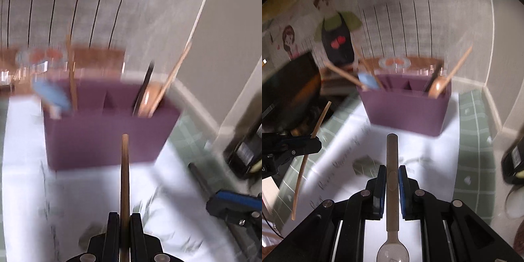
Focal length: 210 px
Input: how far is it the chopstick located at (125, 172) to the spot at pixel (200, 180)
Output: 24.7cm.
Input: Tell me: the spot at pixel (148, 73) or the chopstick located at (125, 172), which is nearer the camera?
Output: The chopstick located at (125, 172).
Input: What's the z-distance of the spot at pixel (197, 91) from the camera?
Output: 44.5cm.
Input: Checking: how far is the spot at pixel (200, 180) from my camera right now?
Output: 33.9cm.
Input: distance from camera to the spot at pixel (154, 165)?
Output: 34.1cm.
